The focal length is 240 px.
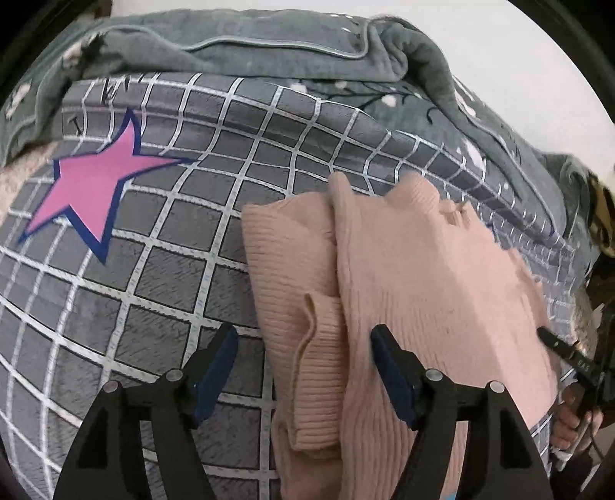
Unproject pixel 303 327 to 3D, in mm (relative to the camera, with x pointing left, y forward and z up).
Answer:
(0, 101, -26)

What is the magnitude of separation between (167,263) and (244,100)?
0.539ft

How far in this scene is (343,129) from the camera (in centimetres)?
21.3

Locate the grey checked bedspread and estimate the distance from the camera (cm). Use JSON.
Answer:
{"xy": [172, 269], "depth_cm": 12.1}

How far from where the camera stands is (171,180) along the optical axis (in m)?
0.151

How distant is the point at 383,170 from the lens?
0.818 feet

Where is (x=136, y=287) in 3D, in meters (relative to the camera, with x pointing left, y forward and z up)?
(0.093, 0.107, -0.011)

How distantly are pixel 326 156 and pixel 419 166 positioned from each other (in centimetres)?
12.5

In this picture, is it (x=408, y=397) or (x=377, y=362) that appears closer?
(x=408, y=397)

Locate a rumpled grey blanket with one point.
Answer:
(269, 49)

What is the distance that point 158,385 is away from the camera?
0.206 feet

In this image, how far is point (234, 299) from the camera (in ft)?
0.413

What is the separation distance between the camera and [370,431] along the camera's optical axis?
8.0cm

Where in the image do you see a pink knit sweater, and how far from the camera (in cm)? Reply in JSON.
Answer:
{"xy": [423, 277], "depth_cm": 14.5}

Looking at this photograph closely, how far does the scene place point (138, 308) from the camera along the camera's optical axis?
0.102m

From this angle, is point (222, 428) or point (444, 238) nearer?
point (222, 428)

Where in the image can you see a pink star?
(91,189)

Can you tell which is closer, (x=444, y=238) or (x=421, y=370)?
(x=421, y=370)

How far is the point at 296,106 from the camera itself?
192mm

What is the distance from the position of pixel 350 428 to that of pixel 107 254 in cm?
16.2

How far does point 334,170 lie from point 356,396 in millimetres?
211
